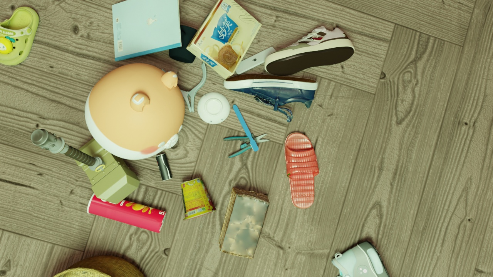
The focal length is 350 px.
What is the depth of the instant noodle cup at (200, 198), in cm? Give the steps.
Edge pixels: (189, 180), (200, 216)
Actual span parallel to the image plane ≈ 11.4 cm
Span in pixels = √((200 − 189)² + (216 − 180)²) = 38 px
Depth = focal length × actual span ÷ span in pixels = 350 × 11.4 ÷ 38 = 105.0 cm
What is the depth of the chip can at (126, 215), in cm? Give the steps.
Edge pixels: (89, 201), (163, 222)
Actual span parallel to the image plane ≈ 23.4 cm
Span in pixels = √((163 − 89)² + (222 − 201)²) = 77 px
Depth = focal length × actual span ÷ span in pixels = 350 × 23.4 ÷ 77 = 106.4 cm
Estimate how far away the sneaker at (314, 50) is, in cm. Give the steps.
Edge pixels: (264, 62), (351, 41)
Actual span parallel to the image plane ≈ 28.2 cm
Span in pixels = √((351 − 264)² + (62 − 41)²) = 89 px
Depth = focal length × actual span ÷ span in pixels = 350 × 28.2 ÷ 89 = 110.9 cm
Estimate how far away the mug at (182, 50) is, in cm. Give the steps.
Edge pixels: (183, 25), (183, 62)
Actual span parallel to the image plane ≈ 11.3 cm
Span in pixels = 62 − 25 = 37 px
Depth = focal length × actual span ÷ span in pixels = 350 × 11.3 ÷ 37 = 106.9 cm
